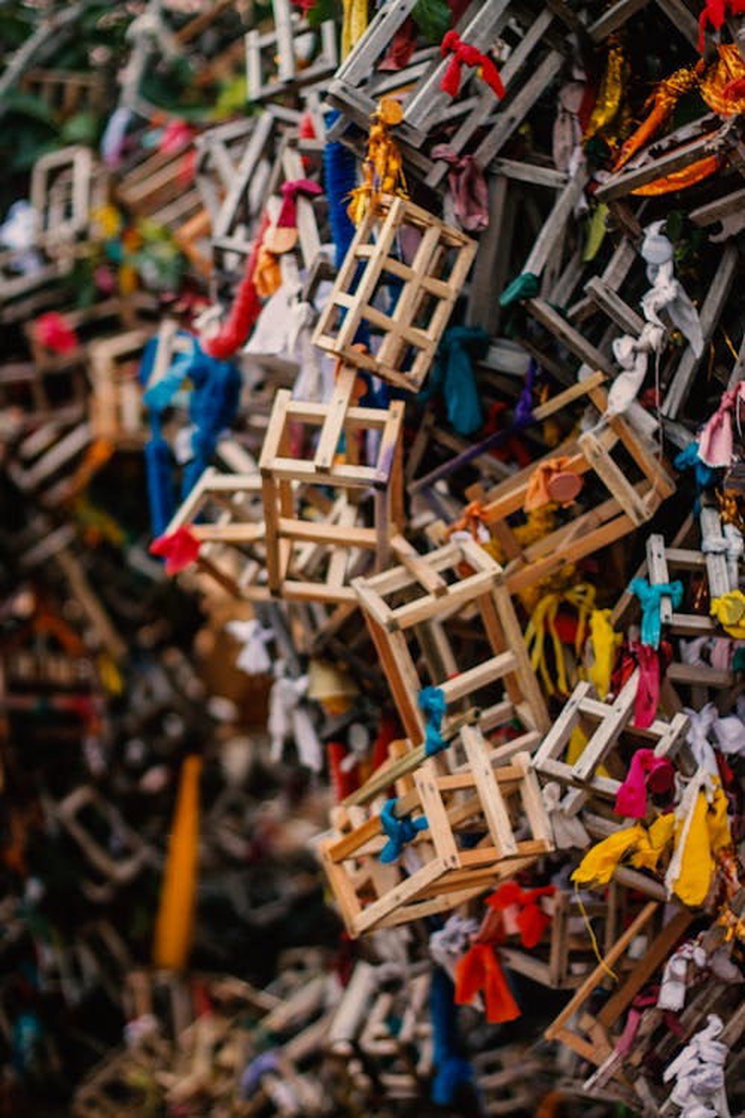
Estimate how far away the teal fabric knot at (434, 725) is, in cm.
407.4
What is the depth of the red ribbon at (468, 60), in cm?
410.5
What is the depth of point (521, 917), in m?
4.48
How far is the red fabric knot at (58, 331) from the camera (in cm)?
696.9
